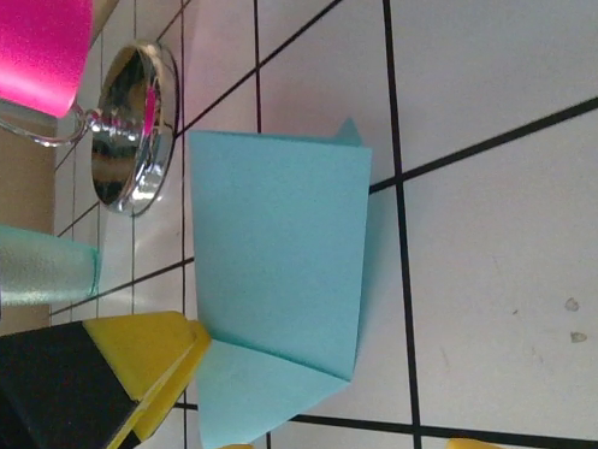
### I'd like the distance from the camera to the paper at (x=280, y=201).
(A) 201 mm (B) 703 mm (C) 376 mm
(A)

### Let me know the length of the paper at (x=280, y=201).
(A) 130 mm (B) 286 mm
(A)

